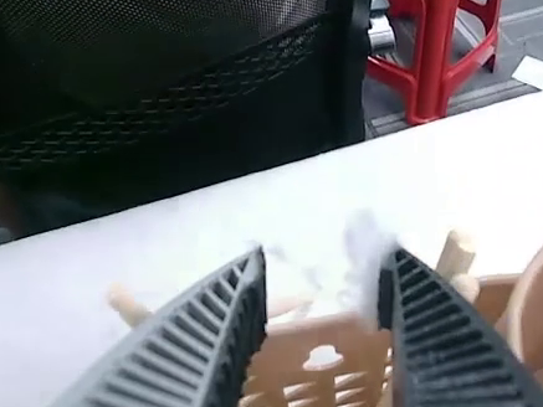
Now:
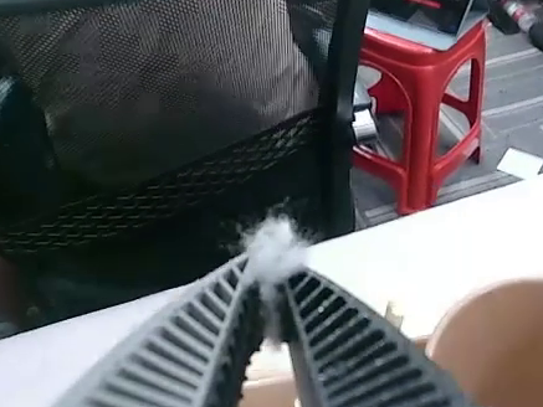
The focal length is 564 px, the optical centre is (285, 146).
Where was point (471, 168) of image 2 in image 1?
[484, 76]
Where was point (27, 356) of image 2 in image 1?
[3, 271]
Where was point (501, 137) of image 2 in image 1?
[517, 44]
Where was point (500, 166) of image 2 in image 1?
[515, 75]
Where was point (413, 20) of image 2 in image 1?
out of view
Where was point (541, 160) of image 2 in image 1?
out of view
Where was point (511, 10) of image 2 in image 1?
out of view
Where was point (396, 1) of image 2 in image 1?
out of view
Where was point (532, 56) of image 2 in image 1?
out of view
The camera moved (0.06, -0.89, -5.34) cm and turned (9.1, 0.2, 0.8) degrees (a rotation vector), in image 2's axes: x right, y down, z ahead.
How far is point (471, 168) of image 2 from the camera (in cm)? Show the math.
In image 1: (484, 76)
Lens distortion: small
With the camera's turn undone = (484, 76) rotated by (-9.1, -0.2, -0.8) degrees = (480, 163)
Parallax in x = 480 − 471 = 9 px, too small to triangulate
Depth ≈ 137.7 cm
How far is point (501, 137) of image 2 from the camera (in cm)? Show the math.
In image 1: (517, 44)
Lens distortion: small
With the camera's turn undone = (517, 44) rotated by (-9.1, -0.2, -0.8) degrees = (510, 132)
Parallax in x = 510 − 501 = 9 px, too small to triangulate
Depth ≈ 144.1 cm
